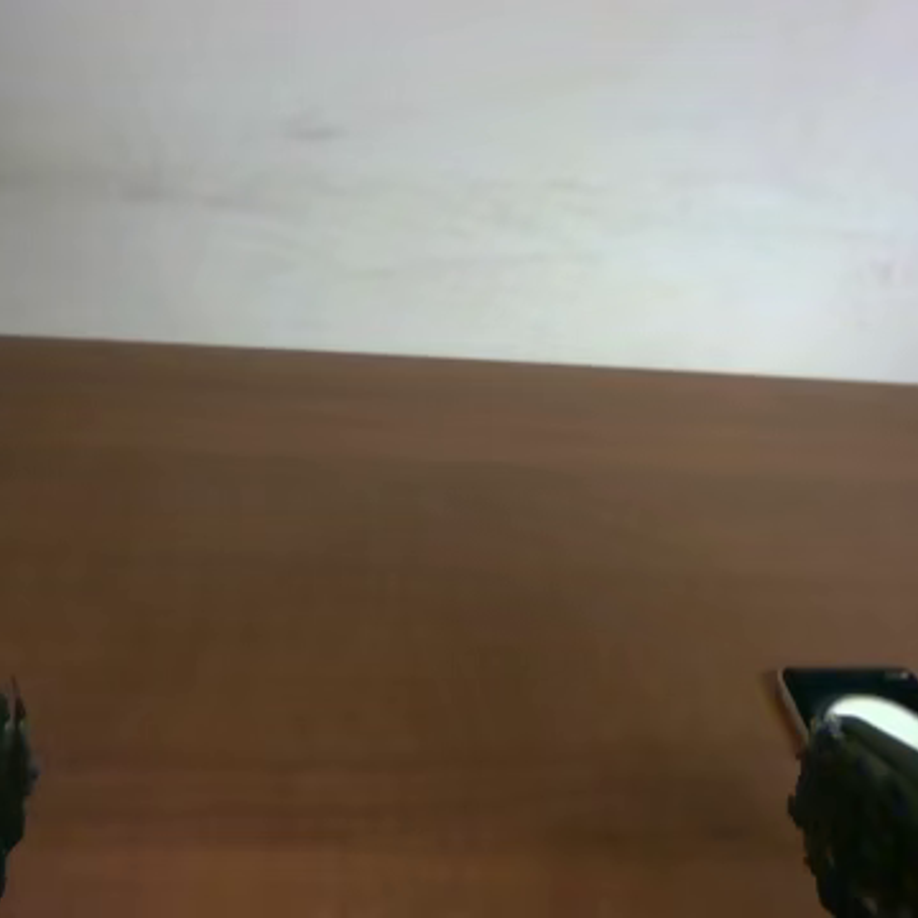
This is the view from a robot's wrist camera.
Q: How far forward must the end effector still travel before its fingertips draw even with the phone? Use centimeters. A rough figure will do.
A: 24
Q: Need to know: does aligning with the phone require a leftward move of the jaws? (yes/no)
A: No
